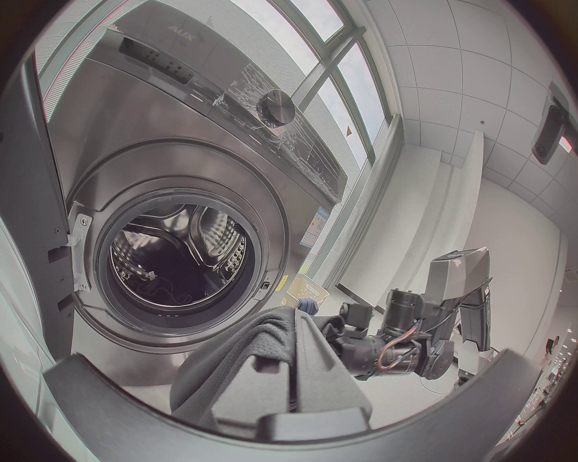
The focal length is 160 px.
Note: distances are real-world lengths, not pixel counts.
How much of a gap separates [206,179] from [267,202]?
4.61 inches

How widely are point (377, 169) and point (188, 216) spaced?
2201mm

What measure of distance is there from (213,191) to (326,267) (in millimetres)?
1930

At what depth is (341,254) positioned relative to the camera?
196.2 centimetres

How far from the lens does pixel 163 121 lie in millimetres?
133

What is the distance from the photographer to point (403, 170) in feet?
7.125

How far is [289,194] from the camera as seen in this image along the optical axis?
30.9 cm

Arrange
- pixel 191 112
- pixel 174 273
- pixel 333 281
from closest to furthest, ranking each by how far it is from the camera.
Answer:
pixel 191 112 → pixel 174 273 → pixel 333 281

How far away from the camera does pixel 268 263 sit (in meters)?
0.367

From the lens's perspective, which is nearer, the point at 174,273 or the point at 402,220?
the point at 174,273

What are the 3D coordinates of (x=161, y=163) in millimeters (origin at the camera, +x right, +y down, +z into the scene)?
(-166, -87, 158)

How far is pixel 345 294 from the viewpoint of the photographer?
2304 mm

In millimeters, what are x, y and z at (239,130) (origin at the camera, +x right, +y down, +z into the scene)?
(-71, -144, 196)

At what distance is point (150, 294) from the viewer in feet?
0.948

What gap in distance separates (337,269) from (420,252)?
1.342m

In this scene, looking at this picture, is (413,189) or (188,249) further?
(413,189)

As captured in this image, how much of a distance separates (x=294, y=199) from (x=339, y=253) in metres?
1.754

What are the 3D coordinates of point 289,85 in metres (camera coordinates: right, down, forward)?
(0.001, -1.078, 0.906)

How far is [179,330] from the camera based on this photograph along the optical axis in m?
0.264

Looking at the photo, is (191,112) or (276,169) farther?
(276,169)

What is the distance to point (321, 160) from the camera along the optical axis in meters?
0.323

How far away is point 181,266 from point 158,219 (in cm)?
19.1

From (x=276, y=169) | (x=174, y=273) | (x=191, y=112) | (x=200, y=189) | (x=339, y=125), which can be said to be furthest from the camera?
(x=339, y=125)
